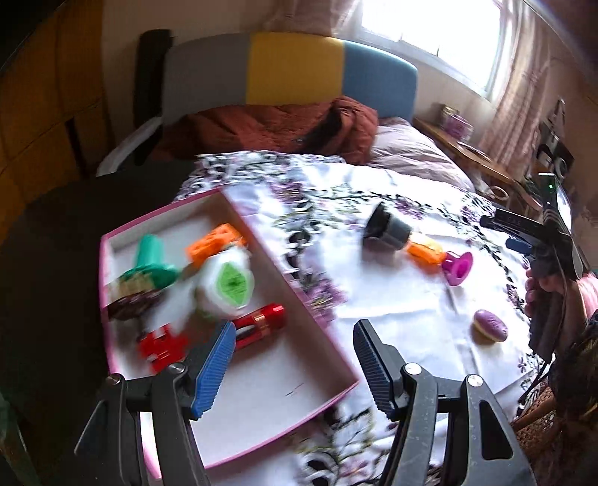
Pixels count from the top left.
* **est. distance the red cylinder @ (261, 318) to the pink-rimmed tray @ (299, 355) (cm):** 5.1
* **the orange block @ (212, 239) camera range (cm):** 25.4
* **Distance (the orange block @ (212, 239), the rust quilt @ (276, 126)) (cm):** 56.7
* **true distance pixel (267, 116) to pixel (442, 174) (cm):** 61.1
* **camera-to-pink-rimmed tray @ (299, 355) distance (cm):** 20.3
